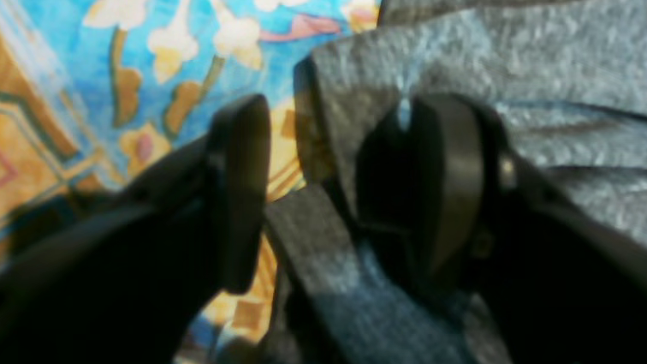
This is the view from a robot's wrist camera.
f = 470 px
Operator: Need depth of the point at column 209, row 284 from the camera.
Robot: Roughly 10.0 cm.
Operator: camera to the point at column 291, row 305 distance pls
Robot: Depth: 14.1 cm.
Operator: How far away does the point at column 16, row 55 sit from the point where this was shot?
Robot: Looks like 14.0 cm.
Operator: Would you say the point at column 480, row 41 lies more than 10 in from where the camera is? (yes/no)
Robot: no
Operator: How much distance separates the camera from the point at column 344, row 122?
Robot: 13.4 cm from the camera.
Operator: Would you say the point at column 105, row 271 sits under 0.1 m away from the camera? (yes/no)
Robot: yes
